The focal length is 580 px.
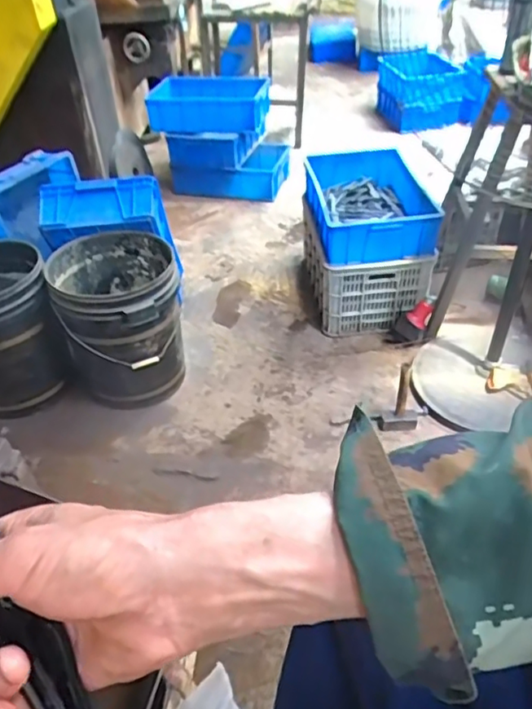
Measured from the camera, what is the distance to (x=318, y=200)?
2033 mm

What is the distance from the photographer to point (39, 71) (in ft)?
7.739

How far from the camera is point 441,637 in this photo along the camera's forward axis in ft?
0.796

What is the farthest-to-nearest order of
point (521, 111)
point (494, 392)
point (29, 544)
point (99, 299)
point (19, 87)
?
1. point (19, 87)
2. point (494, 392)
3. point (99, 299)
4. point (521, 111)
5. point (29, 544)

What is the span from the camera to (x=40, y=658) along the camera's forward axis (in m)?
0.251

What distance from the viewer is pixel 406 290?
78.51 inches

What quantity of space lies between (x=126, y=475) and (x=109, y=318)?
0.425 metres

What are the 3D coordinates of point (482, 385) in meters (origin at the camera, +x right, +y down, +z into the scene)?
(0.652, 0.094, 1.733)

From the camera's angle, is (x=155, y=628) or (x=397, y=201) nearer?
(x=155, y=628)

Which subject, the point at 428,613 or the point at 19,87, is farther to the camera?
the point at 19,87

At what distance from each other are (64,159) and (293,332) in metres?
1.032

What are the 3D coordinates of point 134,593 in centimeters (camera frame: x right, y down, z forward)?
(-5.3, 9.7, 23.2)

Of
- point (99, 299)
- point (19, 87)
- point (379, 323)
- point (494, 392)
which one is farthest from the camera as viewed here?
point (19, 87)

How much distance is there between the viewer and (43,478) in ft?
5.352

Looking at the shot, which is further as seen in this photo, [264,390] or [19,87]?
[19,87]

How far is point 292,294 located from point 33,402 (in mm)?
1076

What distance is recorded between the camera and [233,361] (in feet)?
6.584

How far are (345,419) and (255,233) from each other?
52.22 inches

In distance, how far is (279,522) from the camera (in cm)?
26.0

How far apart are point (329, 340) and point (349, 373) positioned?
0.188m

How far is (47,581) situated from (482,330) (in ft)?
6.565

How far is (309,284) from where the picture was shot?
234.3cm

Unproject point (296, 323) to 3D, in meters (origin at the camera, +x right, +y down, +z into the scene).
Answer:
(0.116, -0.118, 2.163)
